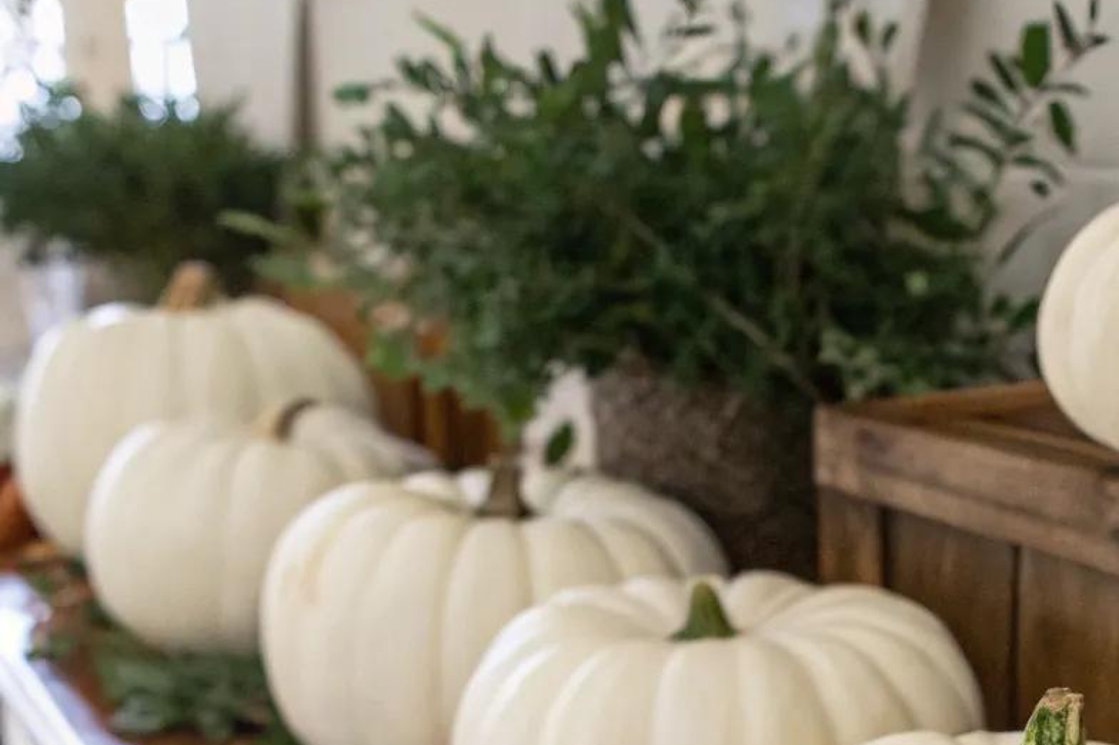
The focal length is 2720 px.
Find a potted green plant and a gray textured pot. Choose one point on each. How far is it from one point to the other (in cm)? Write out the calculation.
Potted green plant: pixel (702, 231), depth ≈ 144.4 cm
Gray textured pot: pixel (715, 460), depth ≈ 155.3 cm
Difference across the image ≈ 11.4 cm
Depth difference = 155.3 - 144.4 = 10.9 cm
Distance = sqrt(difference across the image^2 + depth difference^2) = sqrt(11.4^2 + 10.9^2) = 15.8 cm
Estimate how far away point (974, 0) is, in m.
1.590
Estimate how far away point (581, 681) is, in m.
1.261
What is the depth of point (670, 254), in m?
1.447
